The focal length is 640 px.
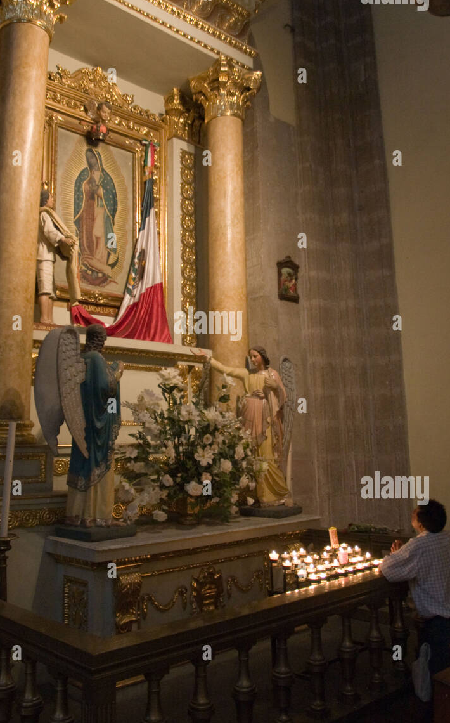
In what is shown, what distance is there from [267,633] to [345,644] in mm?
678

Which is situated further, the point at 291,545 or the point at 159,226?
the point at 159,226

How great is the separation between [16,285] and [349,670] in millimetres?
3763

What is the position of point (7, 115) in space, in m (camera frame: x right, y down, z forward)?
(-1.86, -2.11, 5.38)

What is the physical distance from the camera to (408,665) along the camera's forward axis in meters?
3.57

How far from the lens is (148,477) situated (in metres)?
5.10

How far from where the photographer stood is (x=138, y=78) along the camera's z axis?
754 cm

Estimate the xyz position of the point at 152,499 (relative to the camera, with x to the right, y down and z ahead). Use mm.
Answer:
(-552, 1046, 4837)

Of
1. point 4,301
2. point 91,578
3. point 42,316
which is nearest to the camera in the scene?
point 91,578

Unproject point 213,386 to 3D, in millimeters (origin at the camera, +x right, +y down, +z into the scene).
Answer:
(-129, 271, 6933)

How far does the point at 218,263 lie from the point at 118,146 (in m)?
1.82

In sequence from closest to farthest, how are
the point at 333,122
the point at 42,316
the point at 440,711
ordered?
the point at 440,711, the point at 42,316, the point at 333,122

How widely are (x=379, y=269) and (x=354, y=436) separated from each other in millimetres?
2308

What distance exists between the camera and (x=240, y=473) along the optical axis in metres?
5.28

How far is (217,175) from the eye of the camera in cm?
739

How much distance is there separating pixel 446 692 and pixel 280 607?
0.83 metres

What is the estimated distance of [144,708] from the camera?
353 cm

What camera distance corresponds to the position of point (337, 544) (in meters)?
5.07

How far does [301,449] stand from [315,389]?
0.87 m

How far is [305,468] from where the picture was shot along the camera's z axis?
26.3ft

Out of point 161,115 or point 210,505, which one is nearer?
point 210,505

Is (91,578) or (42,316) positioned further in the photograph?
(42,316)

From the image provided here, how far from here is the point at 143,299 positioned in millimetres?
7129
